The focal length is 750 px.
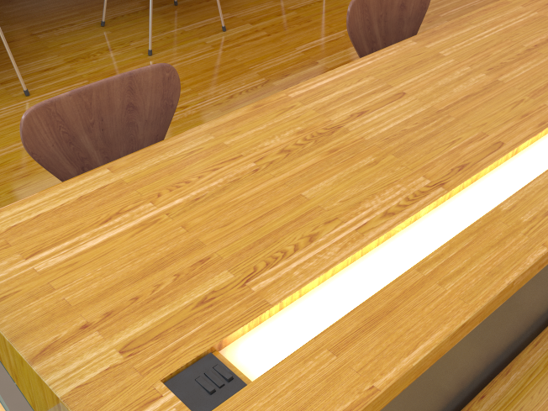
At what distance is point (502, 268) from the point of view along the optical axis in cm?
133

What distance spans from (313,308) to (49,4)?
2813mm

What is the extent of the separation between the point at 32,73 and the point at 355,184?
6.47 ft

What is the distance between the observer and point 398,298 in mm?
1264

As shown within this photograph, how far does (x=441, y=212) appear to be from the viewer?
1495 mm

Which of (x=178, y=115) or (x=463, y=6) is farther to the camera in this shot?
(x=463, y=6)

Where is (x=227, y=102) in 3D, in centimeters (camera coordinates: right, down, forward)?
(-18, -40, 295)

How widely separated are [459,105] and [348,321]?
80cm

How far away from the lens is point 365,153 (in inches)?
63.6

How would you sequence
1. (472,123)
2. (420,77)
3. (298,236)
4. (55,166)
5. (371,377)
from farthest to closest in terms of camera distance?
(420,77), (472,123), (55,166), (298,236), (371,377)

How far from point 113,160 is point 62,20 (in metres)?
1.98

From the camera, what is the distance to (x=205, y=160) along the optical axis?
1.57m

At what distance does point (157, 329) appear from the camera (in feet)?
3.92

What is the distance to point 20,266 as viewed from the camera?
4.25 feet

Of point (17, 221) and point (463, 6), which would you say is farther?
point (463, 6)

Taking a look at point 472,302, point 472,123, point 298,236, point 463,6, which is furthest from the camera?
point 463,6

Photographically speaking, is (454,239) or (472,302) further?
(454,239)

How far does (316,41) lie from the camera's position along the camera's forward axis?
342 centimetres

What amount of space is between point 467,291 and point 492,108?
2.22 ft

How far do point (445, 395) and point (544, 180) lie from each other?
0.52 meters

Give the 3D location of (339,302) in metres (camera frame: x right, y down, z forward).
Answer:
(0.11, 0.17, 1.28)

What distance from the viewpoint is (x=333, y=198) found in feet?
4.86

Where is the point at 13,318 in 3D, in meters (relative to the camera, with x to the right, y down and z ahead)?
(-0.41, 0.18, 1.20)
